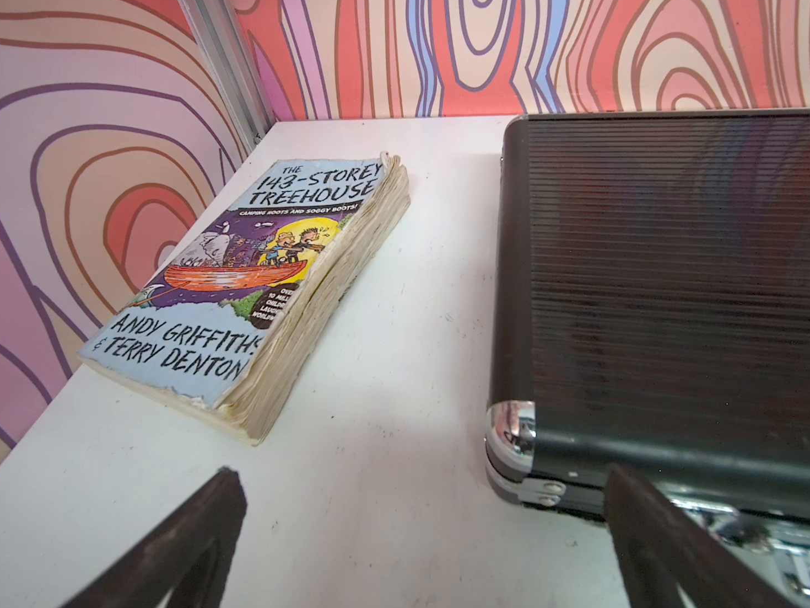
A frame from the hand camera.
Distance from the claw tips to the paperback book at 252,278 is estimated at 17.2 cm.
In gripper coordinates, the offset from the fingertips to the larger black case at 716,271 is 11.9 cm right, 2.5 cm up and 7.0 cm forward.
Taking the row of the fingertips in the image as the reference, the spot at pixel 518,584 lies below it.
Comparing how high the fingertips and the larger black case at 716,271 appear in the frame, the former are lower.
